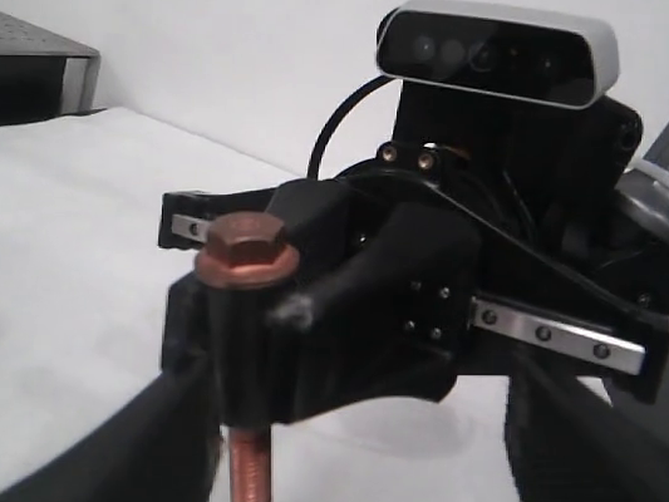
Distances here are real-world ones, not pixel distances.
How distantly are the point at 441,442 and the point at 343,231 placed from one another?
232mm

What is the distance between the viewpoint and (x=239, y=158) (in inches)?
30.29

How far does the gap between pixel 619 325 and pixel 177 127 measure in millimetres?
723

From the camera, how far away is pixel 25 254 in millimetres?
413

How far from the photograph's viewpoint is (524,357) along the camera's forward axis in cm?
11.1

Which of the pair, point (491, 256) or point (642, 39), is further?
point (642, 39)

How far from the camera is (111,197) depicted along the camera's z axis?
0.539 meters

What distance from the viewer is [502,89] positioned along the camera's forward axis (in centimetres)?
19.1

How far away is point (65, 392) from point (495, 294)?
0.231 m

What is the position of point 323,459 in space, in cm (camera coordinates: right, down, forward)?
(-0.6, 10.9, 32.9)

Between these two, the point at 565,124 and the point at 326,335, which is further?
the point at 565,124

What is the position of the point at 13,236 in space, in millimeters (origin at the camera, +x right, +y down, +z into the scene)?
(-216, -10, 429)

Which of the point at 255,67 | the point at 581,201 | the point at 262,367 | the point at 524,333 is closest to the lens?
the point at 262,367

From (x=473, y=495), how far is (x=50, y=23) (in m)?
0.773

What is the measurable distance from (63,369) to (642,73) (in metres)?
0.635

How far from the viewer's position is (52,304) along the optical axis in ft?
1.227

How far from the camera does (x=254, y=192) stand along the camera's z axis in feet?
0.682

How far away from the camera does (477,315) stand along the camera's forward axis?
17.0 centimetres

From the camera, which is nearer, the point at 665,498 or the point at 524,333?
the point at 665,498

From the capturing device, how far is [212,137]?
0.805 meters

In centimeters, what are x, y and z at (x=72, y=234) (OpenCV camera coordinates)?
(-19.0, -1.3, 45.8)

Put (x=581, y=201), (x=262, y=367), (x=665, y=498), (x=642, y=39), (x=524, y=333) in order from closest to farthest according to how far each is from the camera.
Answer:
(x=665, y=498) → (x=262, y=367) → (x=524, y=333) → (x=581, y=201) → (x=642, y=39)

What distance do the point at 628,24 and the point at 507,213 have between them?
0.553m
